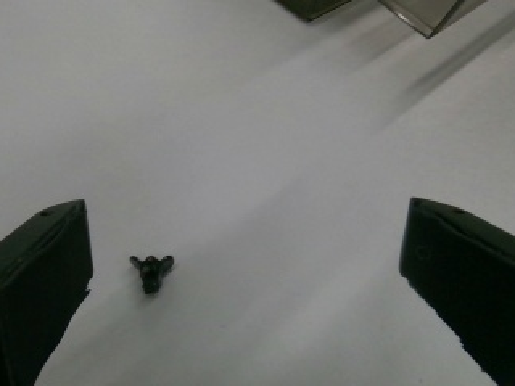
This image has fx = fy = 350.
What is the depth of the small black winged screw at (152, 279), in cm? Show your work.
Physical size ≈ 1.4 cm
Opposite edges: (152, 256), (152, 293)
Size in the image = 293 − 256 = 37 px
Depth = focal length × physical size / size in the image = 350 × 1.4 / 37 = 13.2 cm
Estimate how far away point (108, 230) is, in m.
0.145
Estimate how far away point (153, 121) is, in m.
0.174
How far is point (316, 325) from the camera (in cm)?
13.1
